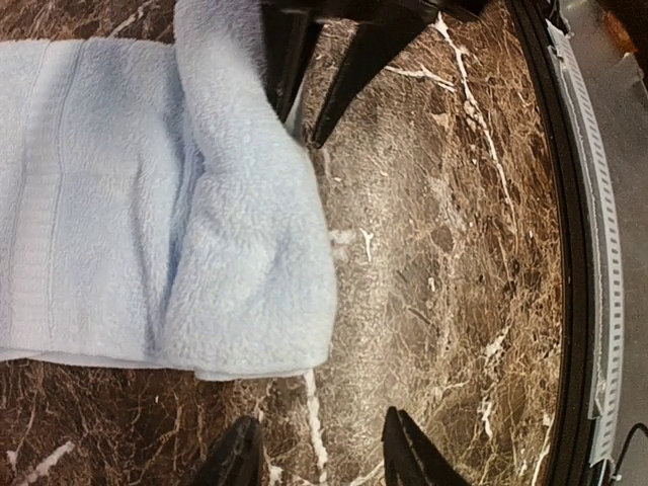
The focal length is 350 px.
Prompt: More than 0.2 meters between the camera and pixel 163,332? (yes/no)
Response: no

Prompt: Ranking pixel 459,357 and pixel 43,346 by distance from the camera, which comes out farther?
Response: pixel 459,357

Prompt: When you look at this photo, can you tell me which of the two, pixel 163,323 or pixel 502,147, is positioned farther away from the camera that took it?
Response: pixel 502,147

